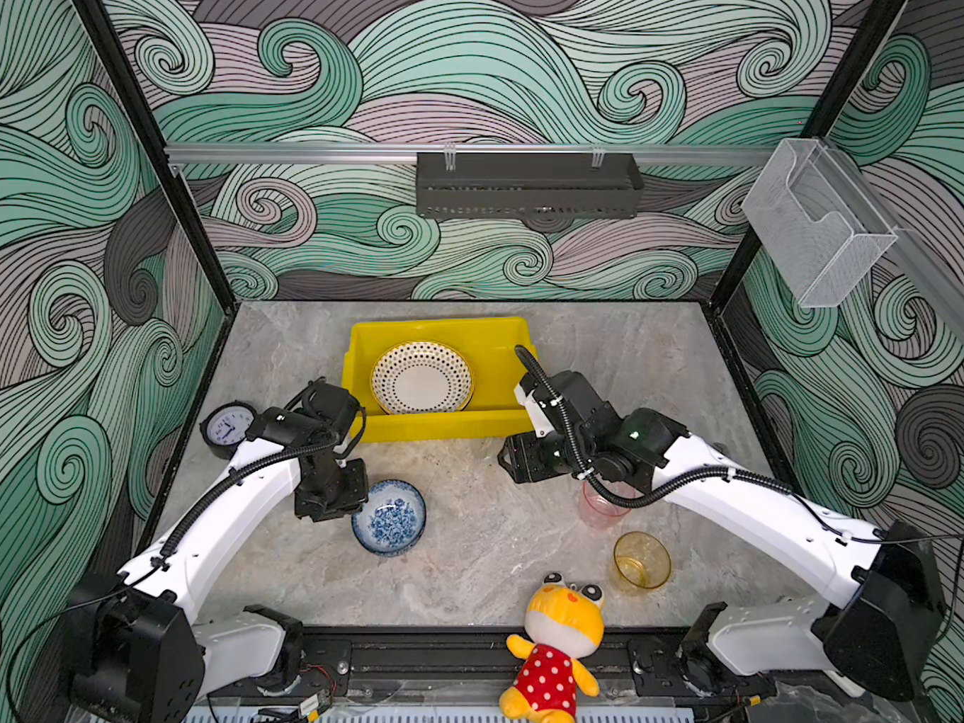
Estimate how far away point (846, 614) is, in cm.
41.4
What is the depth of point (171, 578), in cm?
42.1
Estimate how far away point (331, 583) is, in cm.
83.0
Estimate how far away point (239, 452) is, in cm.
53.6
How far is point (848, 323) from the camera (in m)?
0.878
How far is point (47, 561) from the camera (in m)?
0.719
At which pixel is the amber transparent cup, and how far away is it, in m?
(641, 563), 0.838 m
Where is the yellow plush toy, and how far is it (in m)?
(564, 621), 0.722 m
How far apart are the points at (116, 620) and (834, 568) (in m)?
0.605
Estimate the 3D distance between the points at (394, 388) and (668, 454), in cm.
60.6
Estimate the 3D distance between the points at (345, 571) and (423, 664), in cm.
18.6
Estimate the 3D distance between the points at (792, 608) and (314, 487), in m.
0.556
